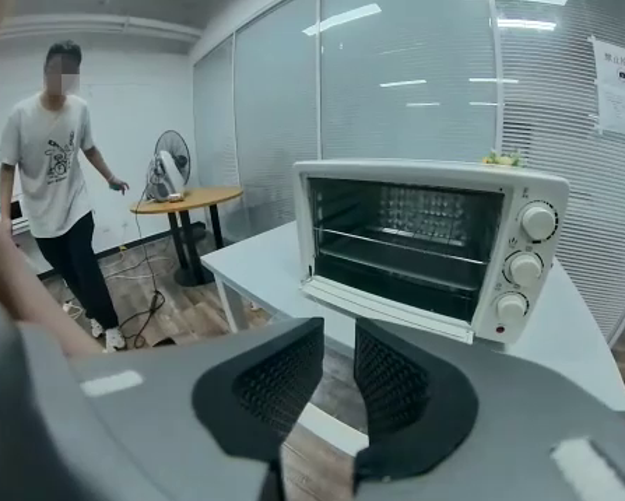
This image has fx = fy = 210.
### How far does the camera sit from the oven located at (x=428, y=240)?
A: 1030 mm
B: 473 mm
B: 473 mm

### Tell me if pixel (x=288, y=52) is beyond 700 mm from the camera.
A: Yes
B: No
A: Yes

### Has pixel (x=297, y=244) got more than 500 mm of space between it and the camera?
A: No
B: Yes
B: Yes

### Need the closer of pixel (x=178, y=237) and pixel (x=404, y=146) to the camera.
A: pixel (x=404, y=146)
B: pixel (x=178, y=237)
A: pixel (x=404, y=146)

